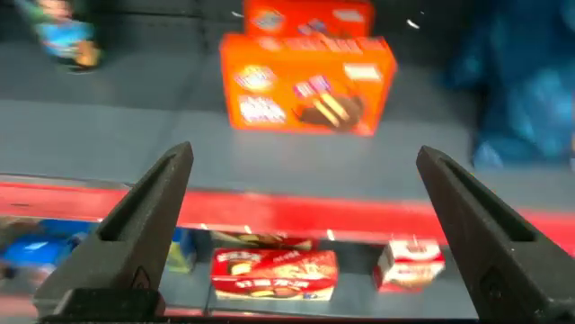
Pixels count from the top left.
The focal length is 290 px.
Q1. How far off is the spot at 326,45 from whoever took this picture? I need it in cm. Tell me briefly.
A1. Its depth is about 31.7 centimeters.

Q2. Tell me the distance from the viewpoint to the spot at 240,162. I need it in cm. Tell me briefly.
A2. Maybe 33.4 centimeters.

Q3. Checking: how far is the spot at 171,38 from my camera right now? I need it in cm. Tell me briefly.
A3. Around 50.9 centimeters.

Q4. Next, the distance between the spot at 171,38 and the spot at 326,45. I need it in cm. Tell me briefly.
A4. Looks like 32.3 centimeters.

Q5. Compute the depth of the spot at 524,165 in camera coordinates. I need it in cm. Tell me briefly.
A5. It's roughly 33.7 centimeters from the lens.

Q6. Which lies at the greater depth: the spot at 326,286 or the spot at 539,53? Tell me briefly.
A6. My answer is the spot at 326,286.

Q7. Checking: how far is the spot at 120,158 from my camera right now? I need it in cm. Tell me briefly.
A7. Depth: 33.2 centimeters.

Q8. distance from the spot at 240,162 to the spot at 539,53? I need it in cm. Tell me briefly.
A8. I get 34.5 centimeters.

